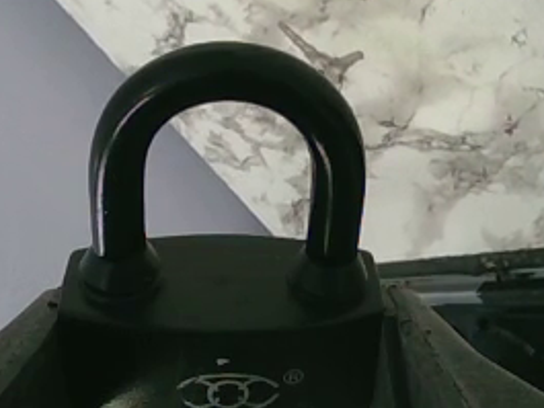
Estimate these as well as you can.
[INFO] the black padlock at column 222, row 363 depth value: 12.7cm
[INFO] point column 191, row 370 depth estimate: 12.7cm
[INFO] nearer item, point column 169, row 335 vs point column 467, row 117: point column 169, row 335
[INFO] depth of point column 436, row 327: 12.0cm
